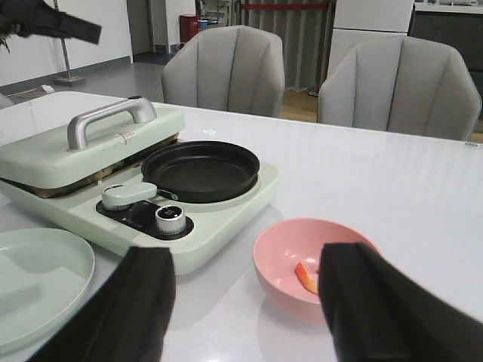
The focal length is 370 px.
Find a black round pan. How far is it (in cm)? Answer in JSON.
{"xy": [201, 171], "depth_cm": 54.3}
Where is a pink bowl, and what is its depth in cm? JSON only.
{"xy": [292, 241], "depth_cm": 42.1}
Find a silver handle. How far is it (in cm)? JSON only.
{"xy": [139, 107], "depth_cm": 53.9}
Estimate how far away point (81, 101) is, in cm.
104.1
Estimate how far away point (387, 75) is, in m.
1.223
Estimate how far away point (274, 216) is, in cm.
54.2
